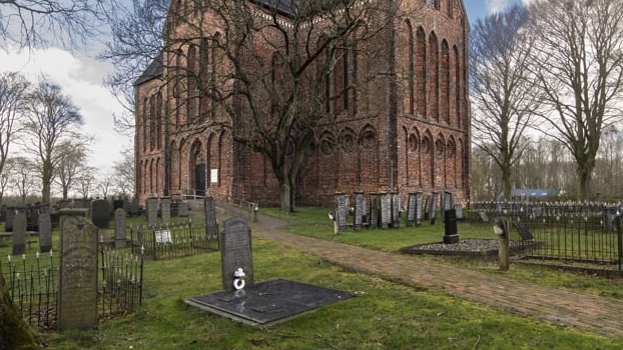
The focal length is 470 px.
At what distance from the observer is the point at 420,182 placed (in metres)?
28.0

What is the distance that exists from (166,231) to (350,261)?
512 cm

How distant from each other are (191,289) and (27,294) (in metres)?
2.29

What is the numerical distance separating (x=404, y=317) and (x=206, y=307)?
2.39m

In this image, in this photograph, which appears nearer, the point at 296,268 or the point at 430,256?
the point at 296,268

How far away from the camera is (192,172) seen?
1277 inches

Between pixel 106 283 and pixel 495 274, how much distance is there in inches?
260

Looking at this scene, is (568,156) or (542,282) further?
(568,156)

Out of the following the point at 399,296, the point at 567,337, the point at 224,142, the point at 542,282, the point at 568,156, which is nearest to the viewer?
the point at 567,337

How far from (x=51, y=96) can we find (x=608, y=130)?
40.3 m

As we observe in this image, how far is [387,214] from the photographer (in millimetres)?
17887

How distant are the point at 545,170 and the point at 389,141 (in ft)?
146

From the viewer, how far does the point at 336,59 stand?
23.2m

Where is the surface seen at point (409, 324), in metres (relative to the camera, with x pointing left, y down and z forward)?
(-1.04, 1.59, 5.12)

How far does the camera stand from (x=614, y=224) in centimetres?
1511

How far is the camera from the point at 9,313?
13.7 feet

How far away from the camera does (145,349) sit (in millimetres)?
4637

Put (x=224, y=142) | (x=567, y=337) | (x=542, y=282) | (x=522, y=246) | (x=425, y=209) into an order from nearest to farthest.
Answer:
(x=567, y=337)
(x=542, y=282)
(x=522, y=246)
(x=425, y=209)
(x=224, y=142)

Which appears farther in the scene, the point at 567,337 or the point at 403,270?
the point at 403,270

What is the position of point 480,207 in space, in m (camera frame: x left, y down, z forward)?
(-7.32, 1.39, 20.62)

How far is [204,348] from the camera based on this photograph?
4.63m

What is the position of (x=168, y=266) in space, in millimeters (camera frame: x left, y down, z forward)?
(3051, 1943, 10141)

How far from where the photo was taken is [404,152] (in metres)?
26.3
